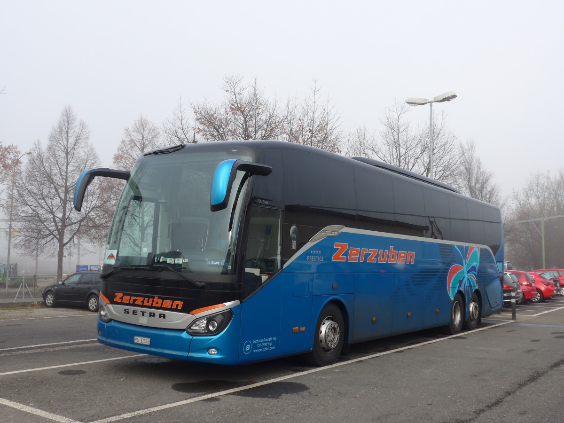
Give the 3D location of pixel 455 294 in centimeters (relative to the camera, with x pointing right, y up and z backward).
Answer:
(455, -217, -1394)

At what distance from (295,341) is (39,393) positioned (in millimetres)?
3506

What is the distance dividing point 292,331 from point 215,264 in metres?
1.77

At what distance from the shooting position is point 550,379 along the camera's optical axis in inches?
318

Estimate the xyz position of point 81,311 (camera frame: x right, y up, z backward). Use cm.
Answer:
(-768, -382, -2036)

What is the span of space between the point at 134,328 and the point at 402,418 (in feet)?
12.3

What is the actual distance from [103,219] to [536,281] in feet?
90.6

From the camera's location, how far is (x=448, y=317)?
13570 millimetres

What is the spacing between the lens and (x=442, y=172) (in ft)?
96.5

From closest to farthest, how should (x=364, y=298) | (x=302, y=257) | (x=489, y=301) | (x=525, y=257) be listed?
(x=302, y=257) < (x=364, y=298) < (x=489, y=301) < (x=525, y=257)

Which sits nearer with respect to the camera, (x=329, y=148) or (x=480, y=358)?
(x=480, y=358)

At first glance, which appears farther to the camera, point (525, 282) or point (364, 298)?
point (525, 282)

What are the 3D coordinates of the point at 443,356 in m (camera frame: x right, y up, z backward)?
(3.11, -2.78, -10.26)

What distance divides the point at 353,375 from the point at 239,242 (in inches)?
112

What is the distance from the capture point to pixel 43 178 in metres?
36.2

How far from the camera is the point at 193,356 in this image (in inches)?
269

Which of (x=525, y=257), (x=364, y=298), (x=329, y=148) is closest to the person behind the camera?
(x=364, y=298)

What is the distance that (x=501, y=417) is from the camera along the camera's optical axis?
19.5 ft

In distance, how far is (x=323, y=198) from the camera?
28.9ft

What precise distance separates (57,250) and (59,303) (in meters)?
19.3

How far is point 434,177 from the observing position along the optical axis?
2923 centimetres

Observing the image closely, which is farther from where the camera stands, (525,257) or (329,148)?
(525,257)

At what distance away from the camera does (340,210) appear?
9.21 meters
